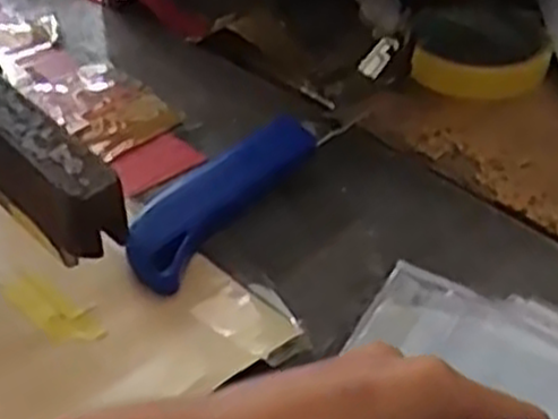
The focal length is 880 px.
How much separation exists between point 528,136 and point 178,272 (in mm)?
226

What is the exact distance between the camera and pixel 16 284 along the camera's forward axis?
1.284 feet

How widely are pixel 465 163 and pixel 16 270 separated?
24.5 cm

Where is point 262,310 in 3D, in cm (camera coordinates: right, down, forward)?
(-0.8, 4.5, 39.1)

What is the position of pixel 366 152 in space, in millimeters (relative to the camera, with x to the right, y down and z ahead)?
(47, -31, 483)

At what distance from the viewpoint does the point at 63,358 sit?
14.61 inches

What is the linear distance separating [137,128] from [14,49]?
0.16m

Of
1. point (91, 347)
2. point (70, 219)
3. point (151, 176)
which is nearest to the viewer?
point (70, 219)

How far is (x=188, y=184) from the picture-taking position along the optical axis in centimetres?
42.7

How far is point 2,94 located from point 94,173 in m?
0.07

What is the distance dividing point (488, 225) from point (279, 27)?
212 millimetres

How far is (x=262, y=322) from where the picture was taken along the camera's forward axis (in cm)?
38.6

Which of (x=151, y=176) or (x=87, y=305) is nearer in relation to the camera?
(x=87, y=305)

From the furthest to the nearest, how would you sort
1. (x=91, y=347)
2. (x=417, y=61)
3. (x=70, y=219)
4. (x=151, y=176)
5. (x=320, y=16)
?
(x=320, y=16) → (x=417, y=61) → (x=151, y=176) → (x=91, y=347) → (x=70, y=219)

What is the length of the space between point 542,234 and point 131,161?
21.8 cm

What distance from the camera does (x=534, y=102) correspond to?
0.54 meters

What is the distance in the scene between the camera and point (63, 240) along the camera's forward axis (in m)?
0.33

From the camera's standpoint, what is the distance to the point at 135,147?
491mm

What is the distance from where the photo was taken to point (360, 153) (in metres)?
0.48

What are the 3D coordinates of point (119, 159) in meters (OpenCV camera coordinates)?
(-0.088, -0.028, 0.481)

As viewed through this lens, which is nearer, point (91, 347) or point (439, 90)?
point (91, 347)

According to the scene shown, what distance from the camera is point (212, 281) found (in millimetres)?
402

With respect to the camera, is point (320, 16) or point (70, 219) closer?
point (70, 219)
